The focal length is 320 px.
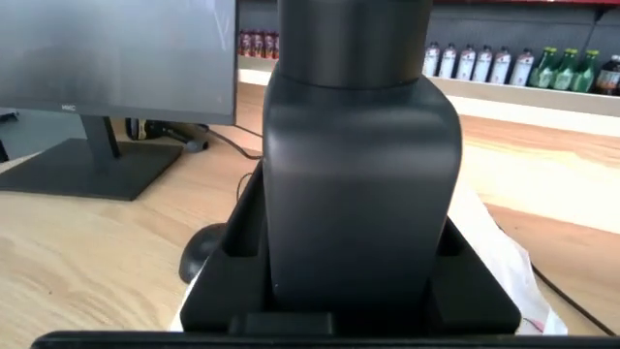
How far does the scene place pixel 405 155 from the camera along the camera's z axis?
0.180ft

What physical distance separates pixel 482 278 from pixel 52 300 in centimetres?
38.9

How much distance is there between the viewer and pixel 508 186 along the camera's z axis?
0.465 metres

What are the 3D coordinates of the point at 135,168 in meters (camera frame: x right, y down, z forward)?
(-0.289, -0.008, 0.525)

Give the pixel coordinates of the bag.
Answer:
(509,267)

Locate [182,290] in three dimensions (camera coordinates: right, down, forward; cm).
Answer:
(-12.9, 12.1, 32.3)

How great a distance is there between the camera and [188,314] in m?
0.065

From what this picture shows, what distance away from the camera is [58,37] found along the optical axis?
0.453 m

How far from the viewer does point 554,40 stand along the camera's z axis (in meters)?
1.434

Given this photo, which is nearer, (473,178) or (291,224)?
(291,224)

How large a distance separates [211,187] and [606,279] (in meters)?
0.517

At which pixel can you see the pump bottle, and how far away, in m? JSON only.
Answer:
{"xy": [360, 184], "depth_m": 0.057}

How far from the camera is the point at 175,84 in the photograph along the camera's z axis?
452 mm

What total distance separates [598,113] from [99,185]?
0.636m

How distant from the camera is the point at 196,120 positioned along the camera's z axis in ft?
1.510

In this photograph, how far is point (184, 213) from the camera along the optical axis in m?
0.439

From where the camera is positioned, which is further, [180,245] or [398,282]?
[180,245]

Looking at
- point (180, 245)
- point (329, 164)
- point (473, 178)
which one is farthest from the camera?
point (473, 178)
